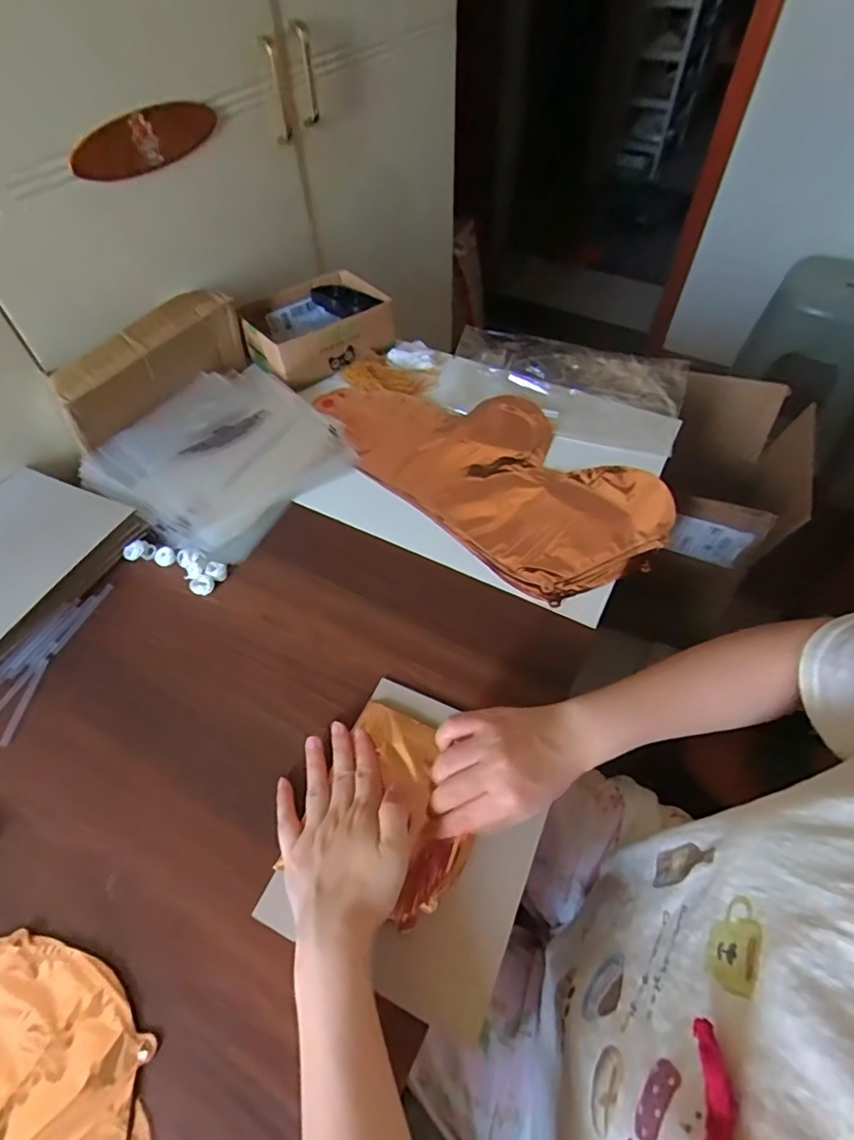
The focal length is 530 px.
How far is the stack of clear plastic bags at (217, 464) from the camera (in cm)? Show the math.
Opposite edges: (79, 473), (354, 459)
True span ≈ 32.4 cm
Span in pixels = sqrt((354 - 79)^2 + (473 - 459)^2) = 275 px
Depth = focal length * true span / span in pixels = 530 * 32.4 / 275 = 62.4 cm
